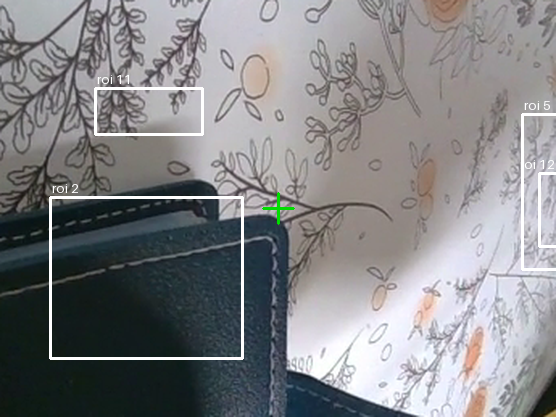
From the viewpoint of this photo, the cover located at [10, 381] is 7.5 centimetres away.
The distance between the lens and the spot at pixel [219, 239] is 9.4 centimetres.
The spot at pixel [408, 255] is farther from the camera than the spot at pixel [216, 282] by 11.3 centimetres.
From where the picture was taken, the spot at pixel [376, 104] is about 17.5 centimetres away.
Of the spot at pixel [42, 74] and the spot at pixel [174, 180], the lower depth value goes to the spot at pixel [42, 74].
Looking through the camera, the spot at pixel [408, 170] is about 19.8 centimetres away.
